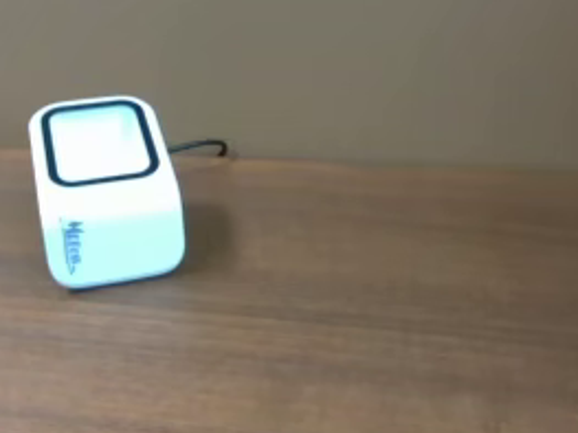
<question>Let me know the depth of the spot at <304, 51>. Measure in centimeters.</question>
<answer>approximately 59.2 cm</answer>
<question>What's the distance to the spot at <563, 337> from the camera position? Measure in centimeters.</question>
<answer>approximately 42.5 cm</answer>
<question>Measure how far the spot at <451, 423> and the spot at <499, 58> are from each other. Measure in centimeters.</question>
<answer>approximately 33.0 cm</answer>
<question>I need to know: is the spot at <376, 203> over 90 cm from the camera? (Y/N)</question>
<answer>N</answer>
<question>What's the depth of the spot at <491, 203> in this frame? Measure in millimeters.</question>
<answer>approximately 571 mm</answer>
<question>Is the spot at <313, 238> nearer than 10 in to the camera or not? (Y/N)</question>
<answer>N</answer>
